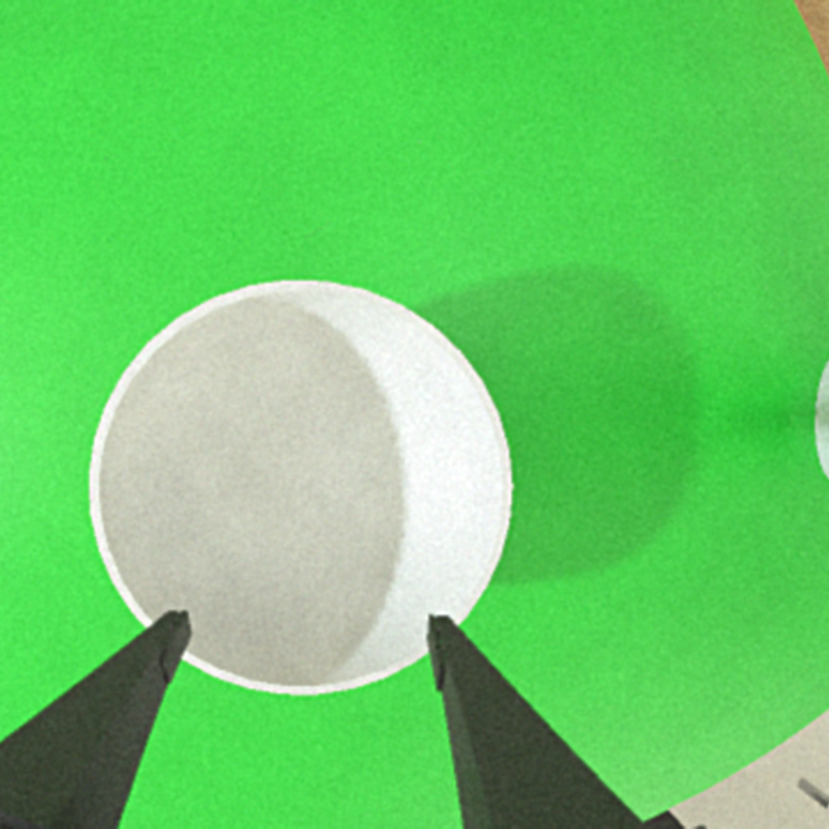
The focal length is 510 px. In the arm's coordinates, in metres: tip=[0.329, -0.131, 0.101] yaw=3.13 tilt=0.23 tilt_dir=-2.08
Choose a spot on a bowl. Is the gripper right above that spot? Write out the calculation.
Bowl: pixel (300, 484)
Going straight down, the gripper lands at: (301, 518)
Gap right in the image ≈ 0.000 m
Gap up in the image ≈ 0.013 m
Image right, in the arm's axes = (cos(yaw), sin(yaw)) = (cos(3.13), sin(3.13)) = (-1.000, 0.012)
Image up, in the arm's axes = (-sin(yaw), cos(yaw)) = (-0.012, -1.000)
Move = gap right × image right + gap up × image up = 0.000 × (-1.000, 0.012) + 0.013 × (-0.012, -1.000) = (0.000, -0.013) m
Target = tip + move = (0.329, -0.131) + (0.000, -0.013) = (0.329, -0.144) m
Distance to move = √(0.000² + (-0.013)²) = 0.013 m
Lined up (within 0.02 m)? 0.013 < 0.02, so yes
